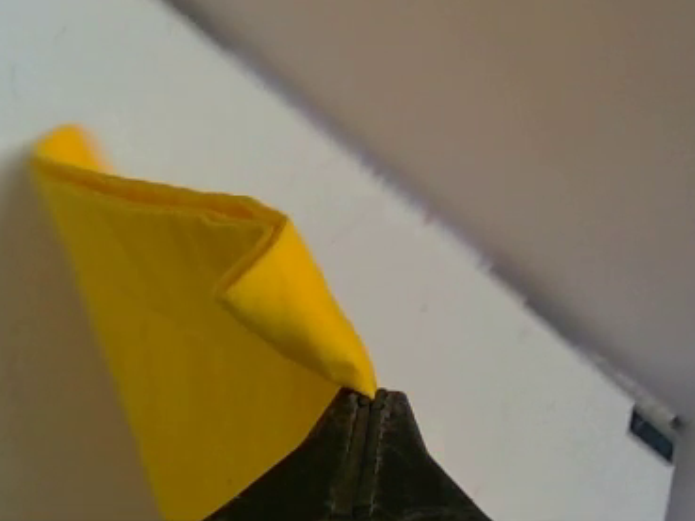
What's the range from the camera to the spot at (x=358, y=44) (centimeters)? 47.6 centimeters
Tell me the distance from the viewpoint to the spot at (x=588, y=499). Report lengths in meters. 0.725 meters
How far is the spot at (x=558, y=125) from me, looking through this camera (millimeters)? 479 millimeters
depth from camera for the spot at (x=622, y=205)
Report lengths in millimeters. 531 millimeters
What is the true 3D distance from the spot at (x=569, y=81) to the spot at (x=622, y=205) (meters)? 0.129 meters
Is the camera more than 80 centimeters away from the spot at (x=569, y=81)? nope
